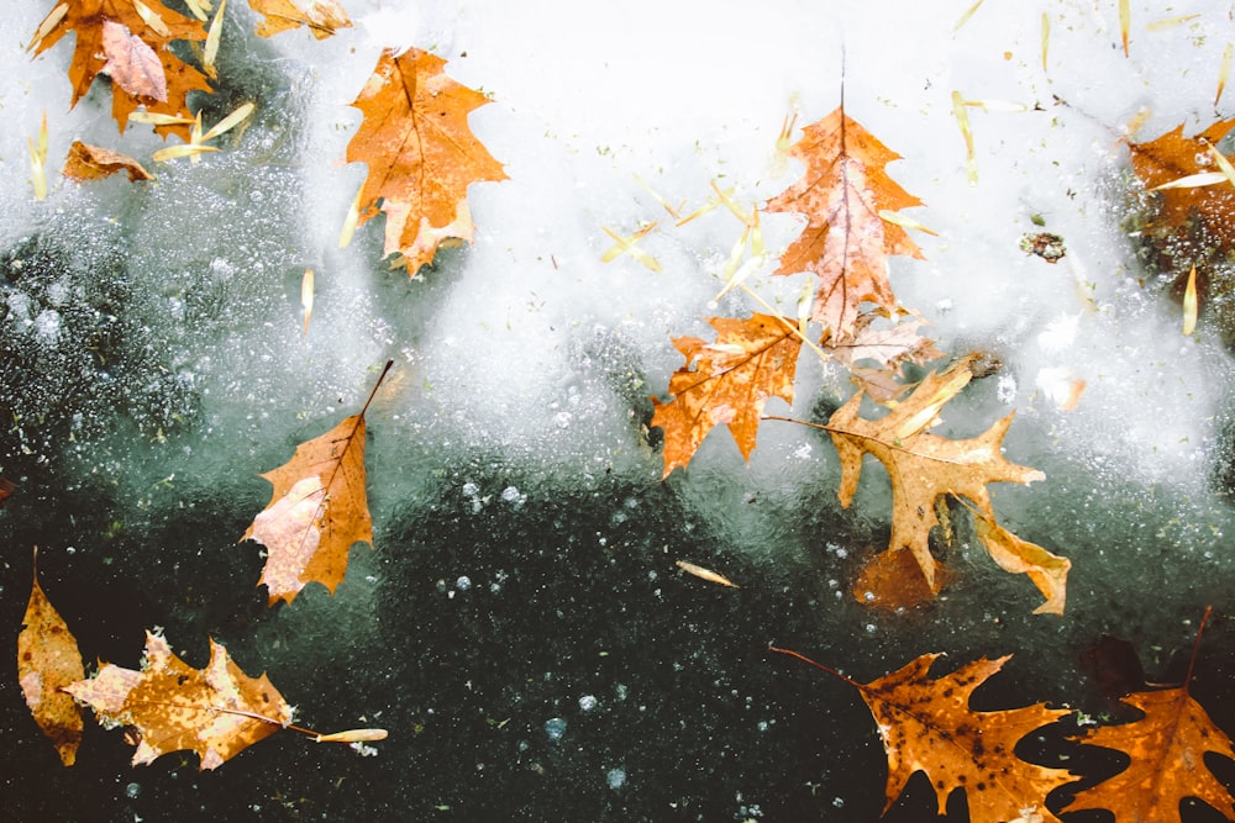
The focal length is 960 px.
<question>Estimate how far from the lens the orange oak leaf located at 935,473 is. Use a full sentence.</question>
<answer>Measured from the camera, the orange oak leaf located at 935,473 is 49.0 cm away.</answer>
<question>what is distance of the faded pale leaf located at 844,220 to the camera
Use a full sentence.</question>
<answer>The range from the camera to the faded pale leaf located at 844,220 is 49.1 cm.</answer>
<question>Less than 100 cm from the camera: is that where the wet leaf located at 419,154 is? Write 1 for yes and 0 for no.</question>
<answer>1</answer>
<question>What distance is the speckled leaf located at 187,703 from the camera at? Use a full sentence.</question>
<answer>The speckled leaf located at 187,703 lies at roughly 51.5 cm from the camera.</answer>
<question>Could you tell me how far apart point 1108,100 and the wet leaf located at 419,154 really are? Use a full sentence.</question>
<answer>Going straight from point 1108,100 to the wet leaf located at 419,154 covers 36.6 cm.</answer>
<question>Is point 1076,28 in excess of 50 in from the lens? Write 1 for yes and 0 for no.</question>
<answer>0</answer>
